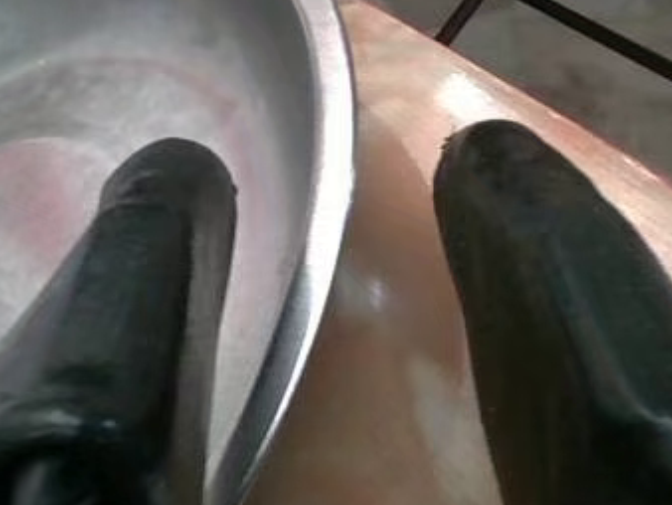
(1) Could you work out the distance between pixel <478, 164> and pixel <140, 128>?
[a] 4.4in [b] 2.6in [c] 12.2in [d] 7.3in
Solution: a
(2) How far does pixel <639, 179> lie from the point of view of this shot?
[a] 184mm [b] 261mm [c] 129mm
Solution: c
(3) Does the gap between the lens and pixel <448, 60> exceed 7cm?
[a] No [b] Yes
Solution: b
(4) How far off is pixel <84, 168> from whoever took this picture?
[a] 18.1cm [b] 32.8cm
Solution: a
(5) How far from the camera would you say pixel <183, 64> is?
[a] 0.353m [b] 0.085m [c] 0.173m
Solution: c
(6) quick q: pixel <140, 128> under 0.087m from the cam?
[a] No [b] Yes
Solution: a
